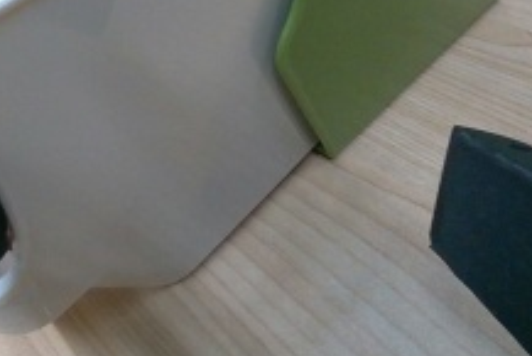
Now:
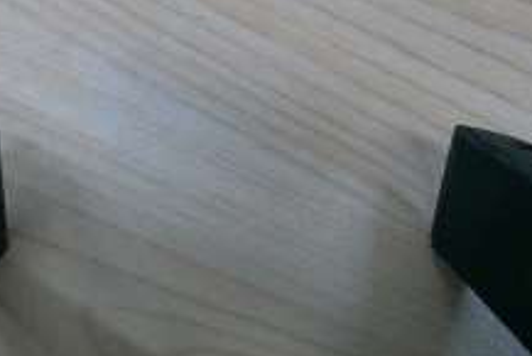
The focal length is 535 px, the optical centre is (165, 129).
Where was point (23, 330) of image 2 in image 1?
out of view
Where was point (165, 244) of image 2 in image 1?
out of view
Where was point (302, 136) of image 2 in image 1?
out of view
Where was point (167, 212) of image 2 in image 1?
out of view
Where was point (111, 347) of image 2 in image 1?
out of view
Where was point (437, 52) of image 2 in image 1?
out of view
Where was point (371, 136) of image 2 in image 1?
out of view
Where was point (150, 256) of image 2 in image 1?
out of view
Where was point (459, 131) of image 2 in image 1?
on the gripper
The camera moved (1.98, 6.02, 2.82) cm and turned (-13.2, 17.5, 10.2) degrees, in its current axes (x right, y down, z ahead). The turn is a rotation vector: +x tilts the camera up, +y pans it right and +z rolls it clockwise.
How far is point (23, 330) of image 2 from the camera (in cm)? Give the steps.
Match in image 1: out of view, so can't triangulate
Depth by eye ≈ 9.3 cm
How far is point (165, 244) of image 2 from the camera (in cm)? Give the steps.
Match in image 1: out of view, so can't triangulate
Depth by eye ≈ 10.0 cm
